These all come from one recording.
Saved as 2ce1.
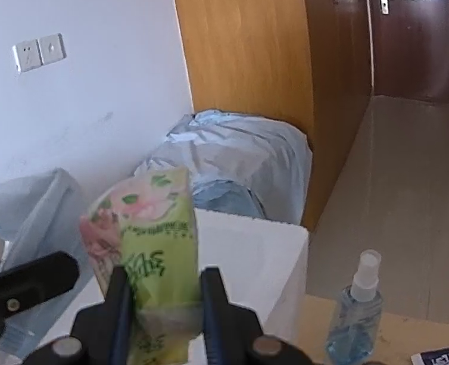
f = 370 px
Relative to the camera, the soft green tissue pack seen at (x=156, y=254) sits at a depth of 0.4 feet.
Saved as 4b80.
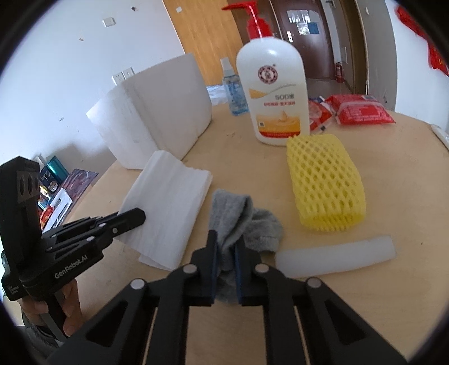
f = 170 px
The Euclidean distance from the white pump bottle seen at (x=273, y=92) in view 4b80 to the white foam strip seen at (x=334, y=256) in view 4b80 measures 0.6 feet.
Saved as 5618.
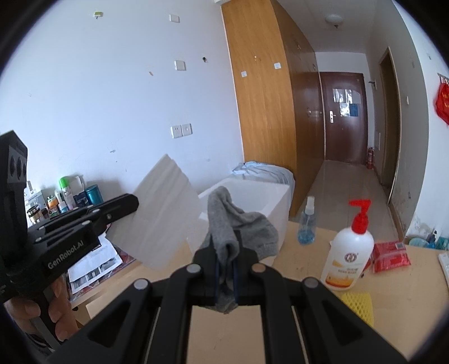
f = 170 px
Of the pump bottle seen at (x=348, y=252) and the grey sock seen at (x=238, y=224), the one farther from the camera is the pump bottle.
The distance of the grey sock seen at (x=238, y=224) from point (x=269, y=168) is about 5.1 feet.
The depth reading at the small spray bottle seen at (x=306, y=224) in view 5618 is 1.2 feet.
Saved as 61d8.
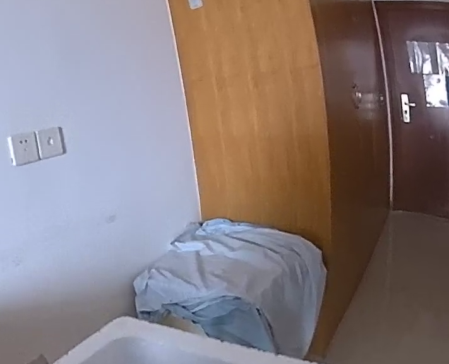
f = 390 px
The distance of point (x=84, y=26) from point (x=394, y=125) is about 10.3 feet.
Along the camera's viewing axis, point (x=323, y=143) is 4.6 feet out.
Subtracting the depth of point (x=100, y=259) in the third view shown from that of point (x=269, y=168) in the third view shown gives 3.9 feet.
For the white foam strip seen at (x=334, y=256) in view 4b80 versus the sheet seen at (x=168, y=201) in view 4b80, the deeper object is the sheet.
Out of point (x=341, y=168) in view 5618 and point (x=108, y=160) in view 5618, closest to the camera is point (x=108, y=160) in view 5618.
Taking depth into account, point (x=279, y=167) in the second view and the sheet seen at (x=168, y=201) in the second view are 0.4 feet apart.
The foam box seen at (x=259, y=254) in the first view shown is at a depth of 0.8 feet.
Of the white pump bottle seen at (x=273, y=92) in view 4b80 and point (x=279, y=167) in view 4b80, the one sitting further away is point (x=279, y=167) in view 4b80.
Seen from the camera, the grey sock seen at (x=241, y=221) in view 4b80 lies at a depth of 0.4 feet.
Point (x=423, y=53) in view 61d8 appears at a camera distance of 10.5 feet.
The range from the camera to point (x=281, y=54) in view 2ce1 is 4.6 feet.
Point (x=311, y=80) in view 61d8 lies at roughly 4.5 feet from the camera.
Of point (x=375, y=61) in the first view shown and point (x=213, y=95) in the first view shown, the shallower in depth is point (x=213, y=95) in the first view shown.
